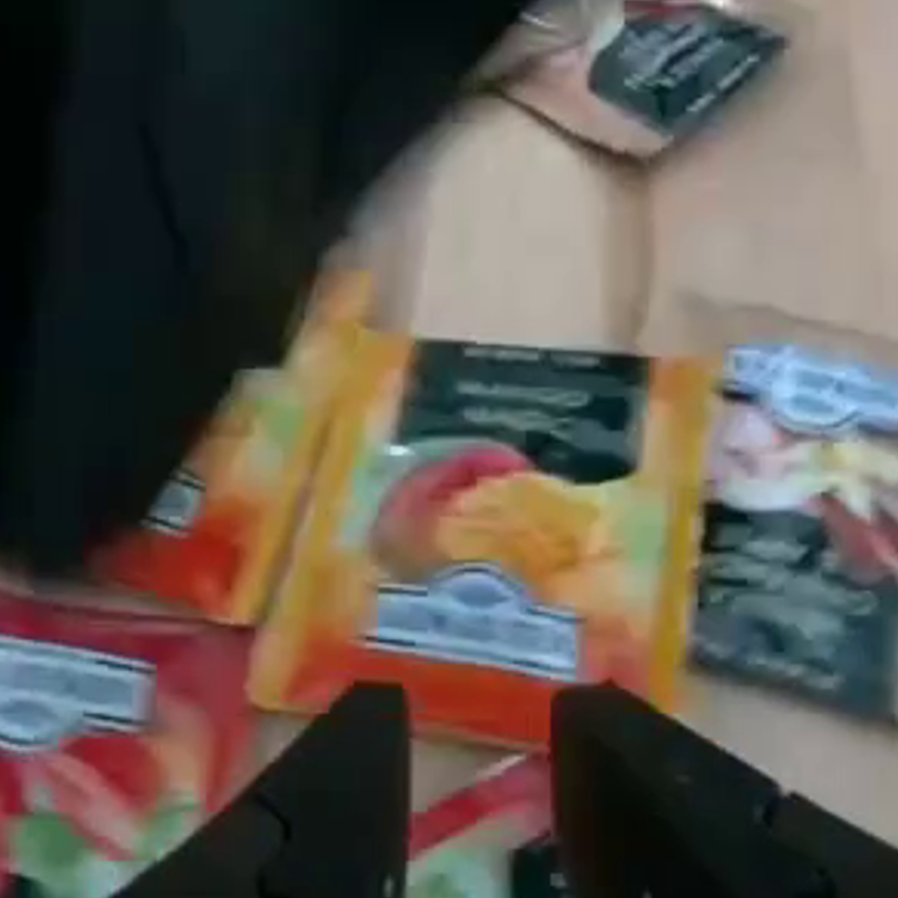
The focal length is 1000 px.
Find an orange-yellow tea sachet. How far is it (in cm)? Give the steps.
Location: (490, 573)
Endpoints: (309, 522), (691, 562)
Size in pixels = sqrt((691 - 309)^2 + (562 - 522)^2) = 384 px
Actual size: about 6.4 cm
Depth = focal length * actual size / size in pixels = 1000 * 6.4 / 384 = 16.7 cm
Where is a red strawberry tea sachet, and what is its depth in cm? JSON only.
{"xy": [26, 754], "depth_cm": 14.1}
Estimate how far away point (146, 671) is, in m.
0.153
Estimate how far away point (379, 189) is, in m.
0.098
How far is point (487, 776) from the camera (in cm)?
14.7
